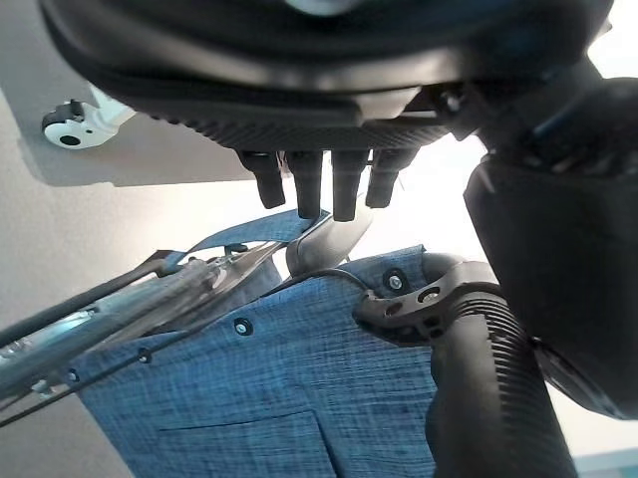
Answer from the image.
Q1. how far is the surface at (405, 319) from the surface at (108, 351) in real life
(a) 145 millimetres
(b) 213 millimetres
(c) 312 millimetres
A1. (b)

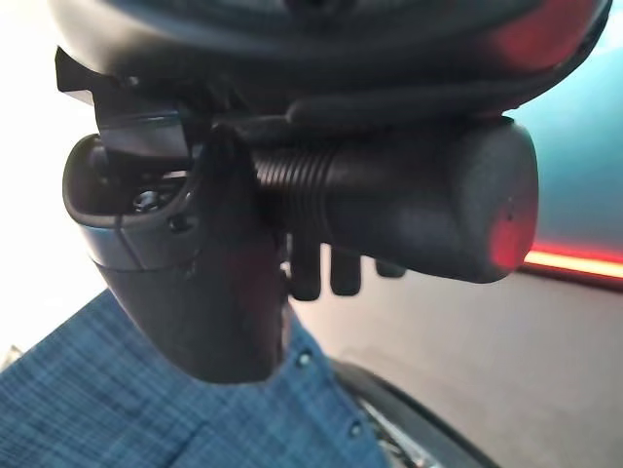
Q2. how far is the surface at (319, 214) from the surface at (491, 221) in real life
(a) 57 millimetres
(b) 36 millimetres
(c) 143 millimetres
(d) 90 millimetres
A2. (b)

